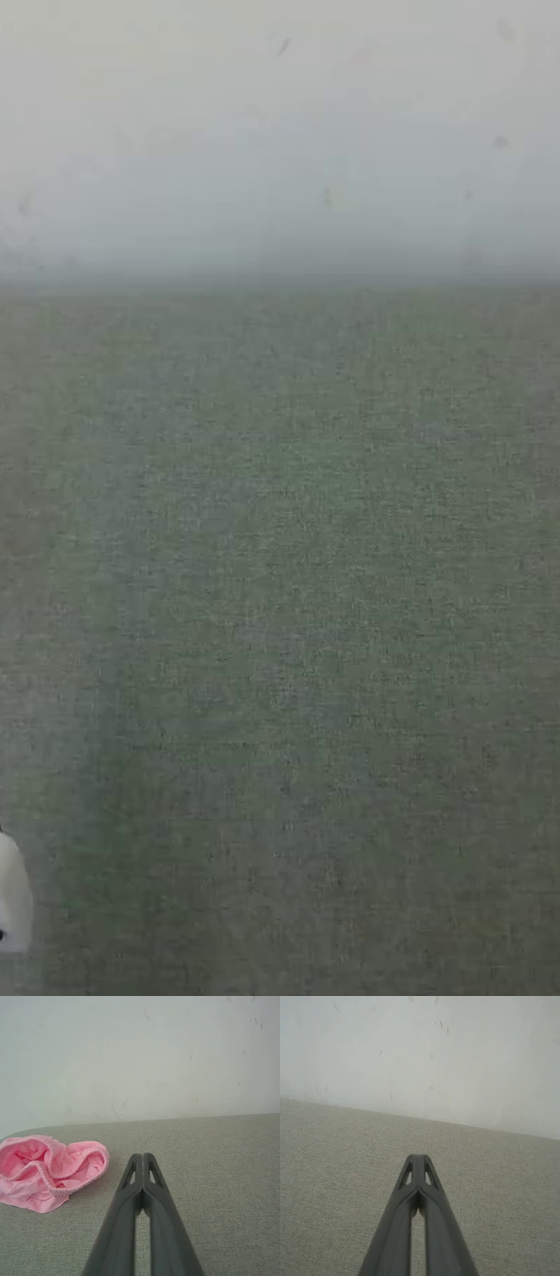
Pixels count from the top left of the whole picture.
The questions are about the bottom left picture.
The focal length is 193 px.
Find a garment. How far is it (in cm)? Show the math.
Pixel: (34, 1173)
Edge pixels: (22, 1208), (25, 1137)
Size in the image = √((25 - 22)² + (1208 - 1137)²) = 71 px
Actual size ≈ 10.1 cm
Distance = focal length · actual size / size in the image = 193 · 10.1 / 71 = 27.5 cm
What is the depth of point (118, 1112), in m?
0.625
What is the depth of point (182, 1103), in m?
0.613
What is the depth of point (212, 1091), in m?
0.591
